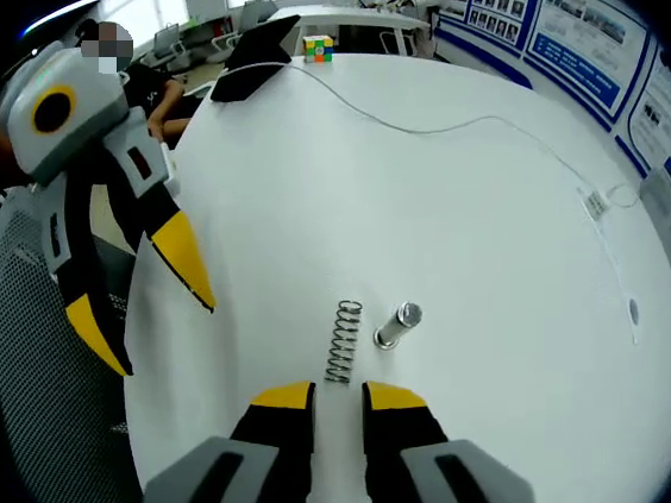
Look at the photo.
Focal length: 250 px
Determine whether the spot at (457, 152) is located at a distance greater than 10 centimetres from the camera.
yes
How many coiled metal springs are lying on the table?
There is one coiled spring on the table.
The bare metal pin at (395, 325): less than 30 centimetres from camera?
yes
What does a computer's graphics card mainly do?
It mainly processes and produces the images shown on the screen.
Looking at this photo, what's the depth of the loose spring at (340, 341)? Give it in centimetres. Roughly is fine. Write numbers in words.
fifteen centimetres
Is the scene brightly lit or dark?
Brightly lit.
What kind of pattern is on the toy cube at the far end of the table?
It has a grid of small squares in different colours.
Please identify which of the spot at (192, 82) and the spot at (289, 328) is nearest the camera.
the spot at (289, 328)
